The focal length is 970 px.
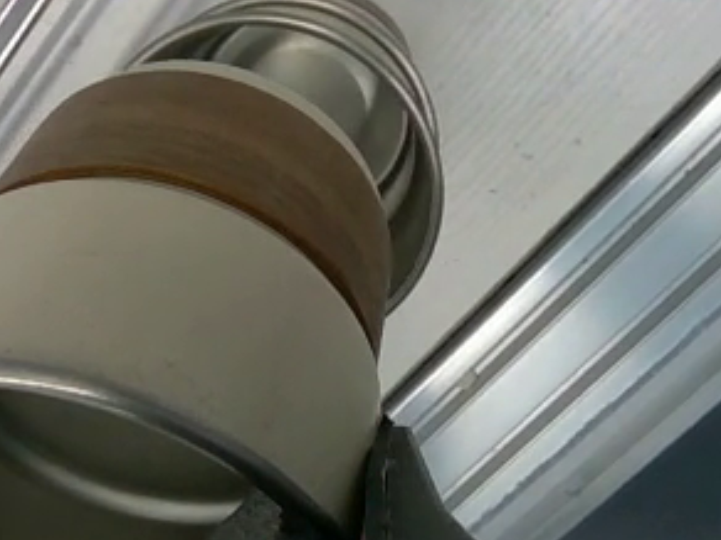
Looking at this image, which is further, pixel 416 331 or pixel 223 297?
pixel 416 331

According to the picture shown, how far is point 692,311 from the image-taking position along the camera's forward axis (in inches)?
13.50

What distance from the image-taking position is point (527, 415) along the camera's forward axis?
1.190 ft

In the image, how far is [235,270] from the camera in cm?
11.9

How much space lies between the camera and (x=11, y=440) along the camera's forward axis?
16.1cm

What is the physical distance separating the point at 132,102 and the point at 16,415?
0.185 feet

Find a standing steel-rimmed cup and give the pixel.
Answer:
(337, 65)

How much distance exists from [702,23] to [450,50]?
81 millimetres

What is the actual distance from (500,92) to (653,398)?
130mm

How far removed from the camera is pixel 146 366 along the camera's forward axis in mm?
102

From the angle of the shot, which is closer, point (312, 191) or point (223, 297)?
point (223, 297)

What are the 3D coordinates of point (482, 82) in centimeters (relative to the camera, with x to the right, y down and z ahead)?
(4.0, -6.2, 31.9)

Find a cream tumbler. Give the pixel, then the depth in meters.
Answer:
(176,336), 0.107 meters

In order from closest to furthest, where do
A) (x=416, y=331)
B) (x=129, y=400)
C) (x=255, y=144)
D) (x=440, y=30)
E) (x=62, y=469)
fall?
(x=129, y=400), (x=255, y=144), (x=62, y=469), (x=440, y=30), (x=416, y=331)

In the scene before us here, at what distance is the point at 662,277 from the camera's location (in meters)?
0.34

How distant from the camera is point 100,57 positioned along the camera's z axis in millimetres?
323

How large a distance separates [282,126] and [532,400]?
237 millimetres

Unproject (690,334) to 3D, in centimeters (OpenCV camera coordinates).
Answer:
(12.0, 2.3, 34.6)

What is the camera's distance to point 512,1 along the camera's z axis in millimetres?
308
